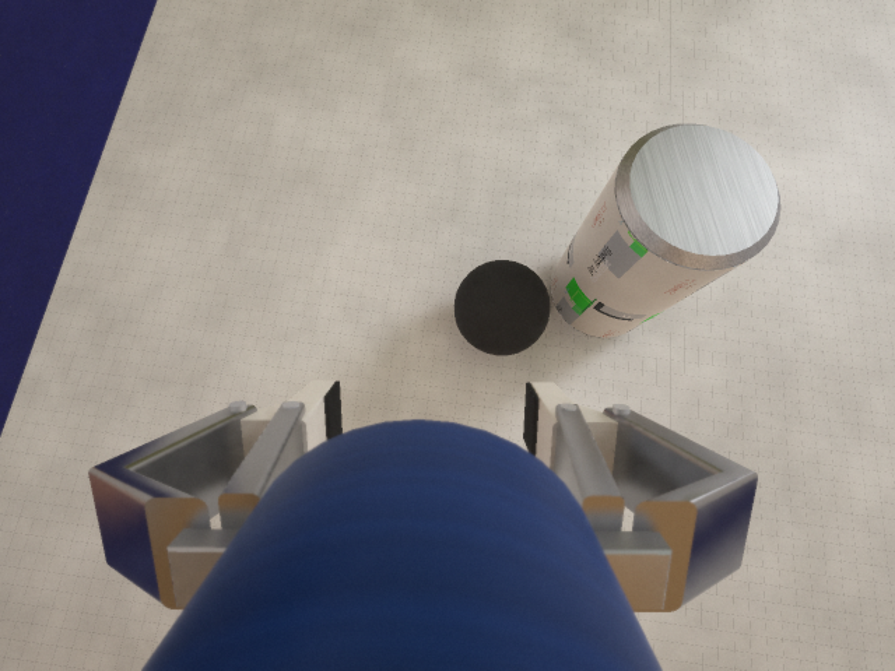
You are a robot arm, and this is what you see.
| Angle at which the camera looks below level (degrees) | 76° |
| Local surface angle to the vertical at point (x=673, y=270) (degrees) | 1° |
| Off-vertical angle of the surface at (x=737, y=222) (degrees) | 90° |
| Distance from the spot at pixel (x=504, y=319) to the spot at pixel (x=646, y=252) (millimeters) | 80 mm |
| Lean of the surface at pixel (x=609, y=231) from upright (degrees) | 0° |
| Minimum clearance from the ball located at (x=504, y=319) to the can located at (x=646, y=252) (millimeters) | 11 mm |
